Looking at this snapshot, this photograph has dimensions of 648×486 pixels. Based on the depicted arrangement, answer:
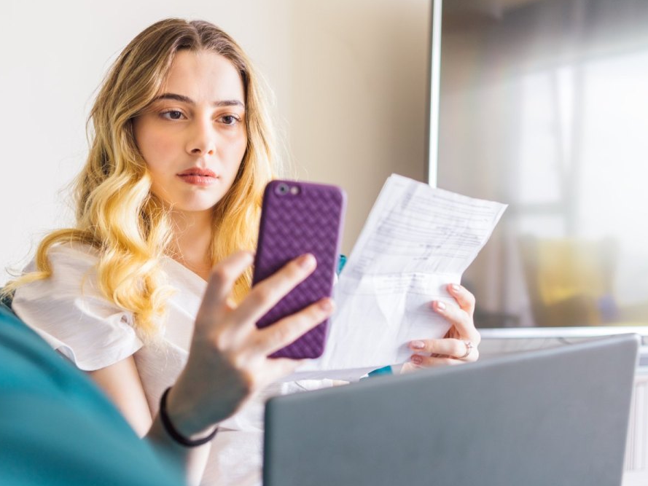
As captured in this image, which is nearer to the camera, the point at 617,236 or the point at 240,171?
the point at 240,171

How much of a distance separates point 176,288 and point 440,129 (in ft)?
3.89

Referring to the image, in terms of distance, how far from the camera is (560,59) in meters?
2.22

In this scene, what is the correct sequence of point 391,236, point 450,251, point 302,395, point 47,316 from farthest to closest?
point 47,316 → point 450,251 → point 391,236 → point 302,395

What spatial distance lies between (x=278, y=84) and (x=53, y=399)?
6.35 feet

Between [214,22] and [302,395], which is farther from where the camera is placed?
[214,22]

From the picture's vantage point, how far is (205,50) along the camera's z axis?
1174 mm

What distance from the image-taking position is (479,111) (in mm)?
2104

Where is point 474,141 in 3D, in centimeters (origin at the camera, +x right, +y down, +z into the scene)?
(45, -30, 210)

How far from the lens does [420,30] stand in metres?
2.33

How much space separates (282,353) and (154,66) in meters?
0.70

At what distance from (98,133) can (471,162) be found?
122cm

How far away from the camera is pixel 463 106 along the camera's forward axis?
2086mm

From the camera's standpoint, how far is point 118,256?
104 centimetres

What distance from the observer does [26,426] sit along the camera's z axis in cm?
23

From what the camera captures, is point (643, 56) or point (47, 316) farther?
point (643, 56)

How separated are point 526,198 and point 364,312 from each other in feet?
5.20

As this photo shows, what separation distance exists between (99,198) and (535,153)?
1.49 meters

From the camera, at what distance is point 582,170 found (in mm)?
2250

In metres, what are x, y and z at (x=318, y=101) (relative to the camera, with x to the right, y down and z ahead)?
(-0.02, -0.44, 2.18)

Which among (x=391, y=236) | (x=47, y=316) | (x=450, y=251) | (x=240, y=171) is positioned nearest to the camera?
(x=391, y=236)

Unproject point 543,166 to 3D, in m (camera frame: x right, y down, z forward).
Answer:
(0.68, -0.24, 2.20)

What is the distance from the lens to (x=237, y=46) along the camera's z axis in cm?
124
